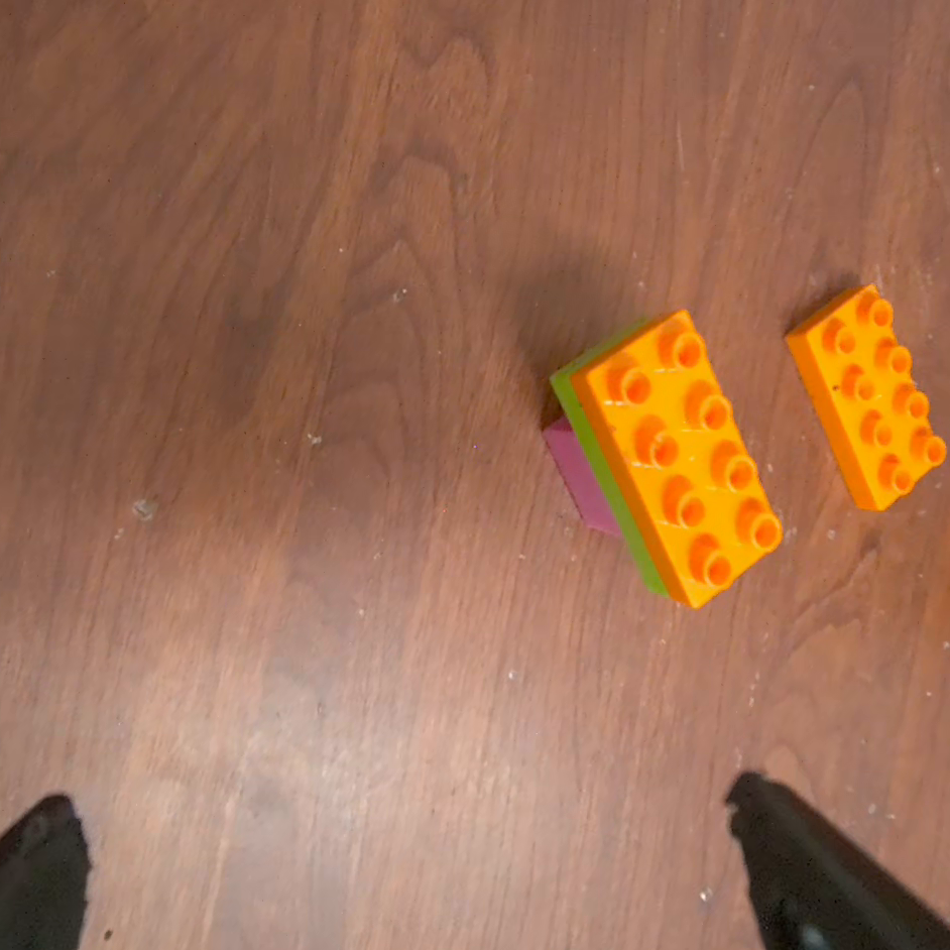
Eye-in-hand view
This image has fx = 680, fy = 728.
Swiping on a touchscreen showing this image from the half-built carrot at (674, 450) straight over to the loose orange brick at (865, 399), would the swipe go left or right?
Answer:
Right
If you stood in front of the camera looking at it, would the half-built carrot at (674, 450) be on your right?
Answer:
No
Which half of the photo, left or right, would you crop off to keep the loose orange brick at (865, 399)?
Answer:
Left
